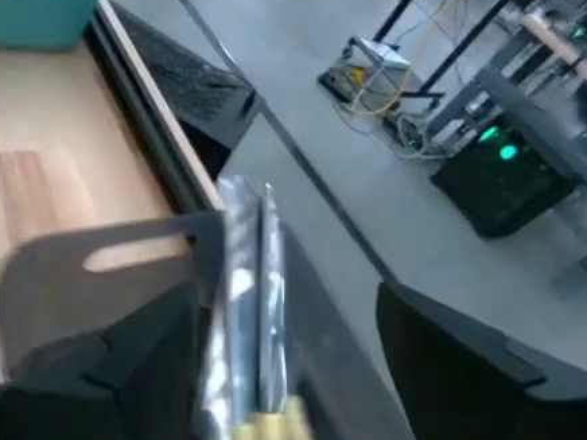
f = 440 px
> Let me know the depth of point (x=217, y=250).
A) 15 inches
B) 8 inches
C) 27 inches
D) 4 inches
B) 8 inches
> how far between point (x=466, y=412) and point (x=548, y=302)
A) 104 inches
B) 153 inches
A) 104 inches
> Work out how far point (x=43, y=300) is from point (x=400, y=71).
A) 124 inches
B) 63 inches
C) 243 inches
A) 124 inches
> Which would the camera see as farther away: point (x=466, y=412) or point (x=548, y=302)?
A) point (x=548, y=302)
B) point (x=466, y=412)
A) point (x=548, y=302)
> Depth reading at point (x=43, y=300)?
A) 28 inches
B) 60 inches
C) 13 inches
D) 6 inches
D) 6 inches
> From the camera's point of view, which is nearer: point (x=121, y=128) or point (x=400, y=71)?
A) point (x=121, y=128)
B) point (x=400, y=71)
A) point (x=121, y=128)
